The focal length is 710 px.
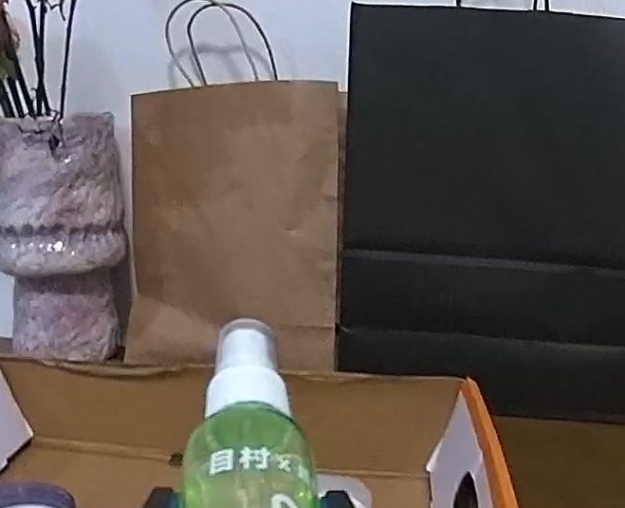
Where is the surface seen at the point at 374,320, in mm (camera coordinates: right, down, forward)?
(51, 55, 585)

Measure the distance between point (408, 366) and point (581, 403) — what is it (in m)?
0.153

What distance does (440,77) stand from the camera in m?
0.555

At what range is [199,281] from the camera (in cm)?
66.1

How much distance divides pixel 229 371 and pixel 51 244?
0.503 metres

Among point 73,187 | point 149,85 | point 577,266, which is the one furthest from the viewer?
point 149,85

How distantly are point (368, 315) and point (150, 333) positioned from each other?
227 mm

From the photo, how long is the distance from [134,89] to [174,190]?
0.134 meters

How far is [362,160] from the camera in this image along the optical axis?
57.3 centimetres

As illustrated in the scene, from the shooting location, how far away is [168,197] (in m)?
0.672

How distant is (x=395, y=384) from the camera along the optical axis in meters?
0.445

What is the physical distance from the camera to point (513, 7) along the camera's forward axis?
637 mm

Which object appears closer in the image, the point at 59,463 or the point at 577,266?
the point at 59,463

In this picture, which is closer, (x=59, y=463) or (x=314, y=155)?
(x=59, y=463)

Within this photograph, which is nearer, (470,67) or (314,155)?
(470,67)

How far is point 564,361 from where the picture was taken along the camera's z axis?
0.557 m

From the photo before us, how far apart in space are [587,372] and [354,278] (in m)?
0.212

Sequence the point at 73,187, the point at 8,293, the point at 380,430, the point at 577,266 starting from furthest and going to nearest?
the point at 8,293 → the point at 73,187 → the point at 577,266 → the point at 380,430

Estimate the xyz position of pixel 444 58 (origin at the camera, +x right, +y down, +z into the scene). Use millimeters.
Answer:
(108, -160, 553)

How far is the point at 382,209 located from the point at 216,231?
165 millimetres

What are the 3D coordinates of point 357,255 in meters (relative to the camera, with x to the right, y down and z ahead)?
(0.037, 0.001, 0.582)

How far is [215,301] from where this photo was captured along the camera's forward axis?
656 millimetres

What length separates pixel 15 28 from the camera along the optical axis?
64.1cm
